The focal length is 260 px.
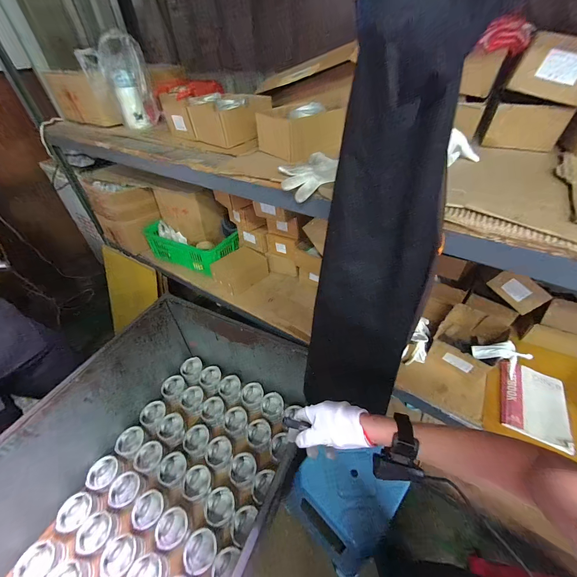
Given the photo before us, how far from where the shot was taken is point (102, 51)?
0.851m

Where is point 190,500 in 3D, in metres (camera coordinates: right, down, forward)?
(-0.339, 0.735, 0.909)

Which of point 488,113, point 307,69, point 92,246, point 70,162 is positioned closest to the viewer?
point 488,113

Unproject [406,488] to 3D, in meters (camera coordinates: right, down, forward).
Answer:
(0.360, 0.609, 0.800)

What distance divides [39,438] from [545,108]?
155.6 centimetres

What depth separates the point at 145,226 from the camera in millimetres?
1267

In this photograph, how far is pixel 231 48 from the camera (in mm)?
1238

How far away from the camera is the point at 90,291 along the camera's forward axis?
77.03 inches

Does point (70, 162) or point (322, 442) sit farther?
point (70, 162)

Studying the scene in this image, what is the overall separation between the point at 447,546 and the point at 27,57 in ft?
10.539

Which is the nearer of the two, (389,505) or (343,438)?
(343,438)

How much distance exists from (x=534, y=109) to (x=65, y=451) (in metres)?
1.615

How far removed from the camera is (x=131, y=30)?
3.986ft

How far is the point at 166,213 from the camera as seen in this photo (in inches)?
47.63

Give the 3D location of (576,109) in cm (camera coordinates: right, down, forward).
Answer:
(59.3, -36.7, 54.1)

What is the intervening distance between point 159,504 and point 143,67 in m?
1.526

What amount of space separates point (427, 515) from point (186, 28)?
2509mm

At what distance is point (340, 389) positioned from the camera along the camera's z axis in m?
0.614

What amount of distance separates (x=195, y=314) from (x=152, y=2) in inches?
60.12

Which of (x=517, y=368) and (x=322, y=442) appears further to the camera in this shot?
(x=517, y=368)

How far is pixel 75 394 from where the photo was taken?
2.849 ft

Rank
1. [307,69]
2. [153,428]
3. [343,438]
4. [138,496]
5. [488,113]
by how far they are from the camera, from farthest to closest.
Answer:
[153,428] → [138,496] → [307,69] → [488,113] → [343,438]

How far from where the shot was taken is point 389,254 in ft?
1.414
